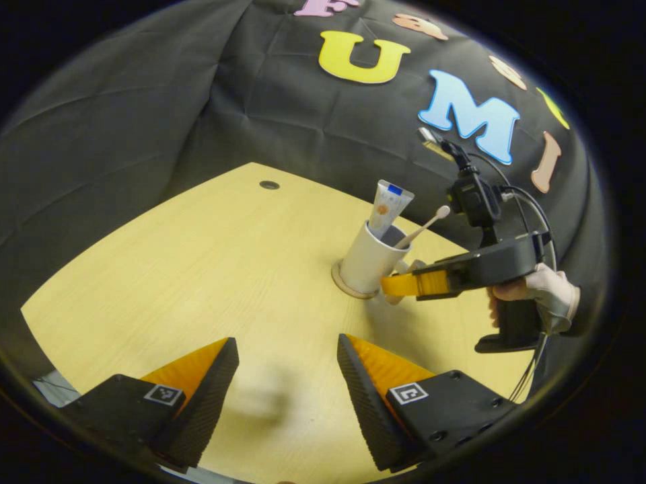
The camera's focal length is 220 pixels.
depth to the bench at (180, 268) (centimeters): 25.4
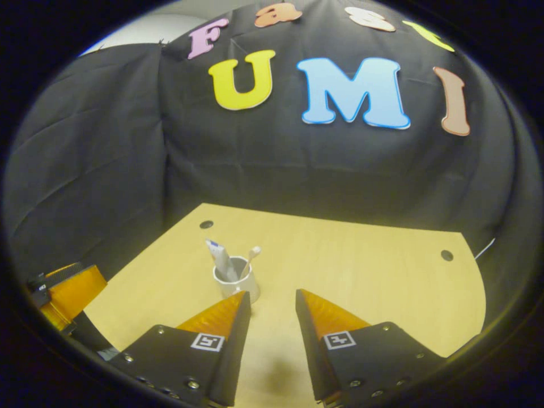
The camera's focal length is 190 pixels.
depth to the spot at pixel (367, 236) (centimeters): 55.0
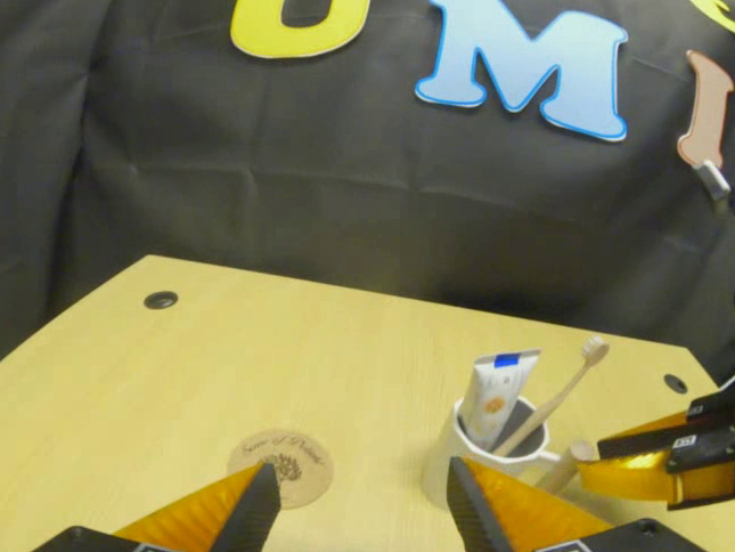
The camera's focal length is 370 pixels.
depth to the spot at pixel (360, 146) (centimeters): 68.4
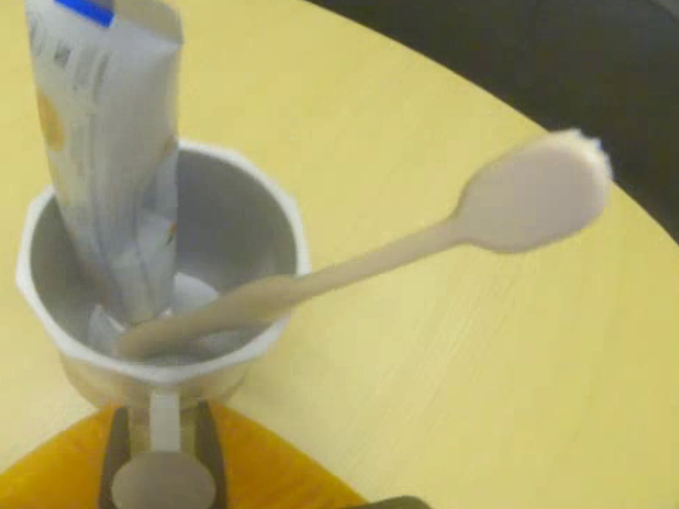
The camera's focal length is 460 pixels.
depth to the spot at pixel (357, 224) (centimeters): 28.1
